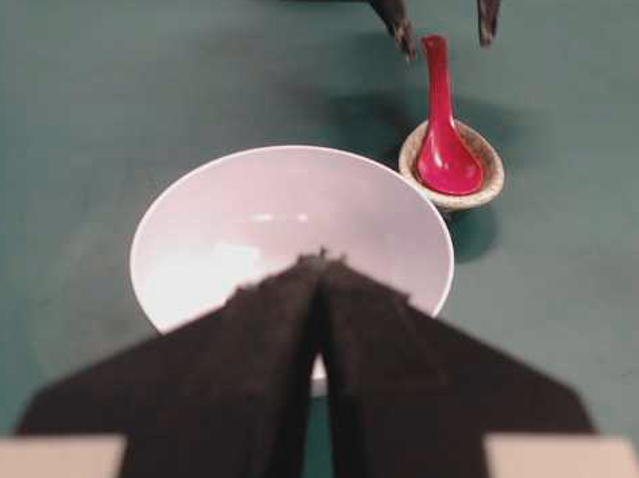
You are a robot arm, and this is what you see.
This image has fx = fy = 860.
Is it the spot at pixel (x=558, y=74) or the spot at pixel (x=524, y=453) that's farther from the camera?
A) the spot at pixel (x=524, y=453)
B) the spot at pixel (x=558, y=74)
B) the spot at pixel (x=558, y=74)

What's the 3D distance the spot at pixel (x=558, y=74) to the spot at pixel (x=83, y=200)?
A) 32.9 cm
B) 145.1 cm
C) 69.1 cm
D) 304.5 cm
A) 32.9 cm

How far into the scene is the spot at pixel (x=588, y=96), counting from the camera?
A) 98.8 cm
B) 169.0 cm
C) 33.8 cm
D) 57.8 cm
D) 57.8 cm

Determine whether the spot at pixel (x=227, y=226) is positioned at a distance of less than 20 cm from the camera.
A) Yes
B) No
B) No

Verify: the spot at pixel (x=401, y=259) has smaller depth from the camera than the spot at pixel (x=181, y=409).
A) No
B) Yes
A) No

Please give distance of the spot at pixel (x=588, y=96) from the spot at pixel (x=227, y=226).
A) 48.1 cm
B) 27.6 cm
B) 27.6 cm

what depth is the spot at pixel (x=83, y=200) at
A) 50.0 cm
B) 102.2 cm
A) 50.0 cm

